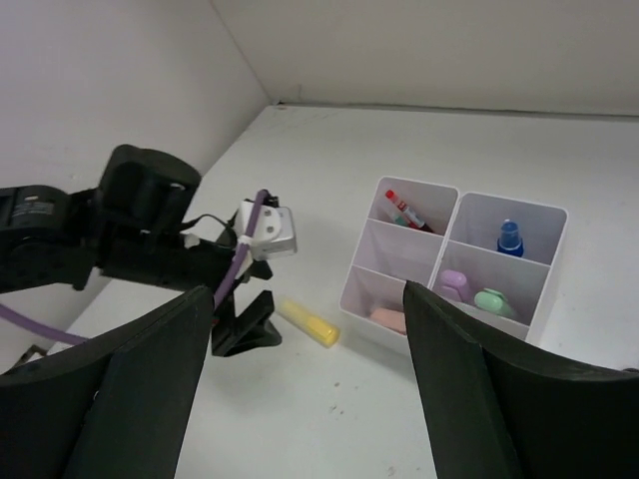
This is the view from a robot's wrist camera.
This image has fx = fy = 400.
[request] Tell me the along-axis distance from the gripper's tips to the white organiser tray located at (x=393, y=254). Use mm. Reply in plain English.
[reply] The gripper's remaining advance to be level with the white organiser tray located at (x=393, y=254) is 213 millimetres.
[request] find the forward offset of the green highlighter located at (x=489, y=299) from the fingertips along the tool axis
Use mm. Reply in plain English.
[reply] Depth-wise, along the approach, the green highlighter located at (x=489, y=299) lies in front of the fingers by 96 millimetres.
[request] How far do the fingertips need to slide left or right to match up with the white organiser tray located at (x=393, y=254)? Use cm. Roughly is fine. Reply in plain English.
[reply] The lateral shift required before the jaws line up with the white organiser tray located at (x=393, y=254) is 9 centimetres to the right.
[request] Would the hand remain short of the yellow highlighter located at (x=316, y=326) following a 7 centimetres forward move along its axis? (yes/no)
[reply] Yes.
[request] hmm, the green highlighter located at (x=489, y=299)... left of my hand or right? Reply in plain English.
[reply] Horizontally, the green highlighter located at (x=489, y=299) is offset from the gripper to the right.
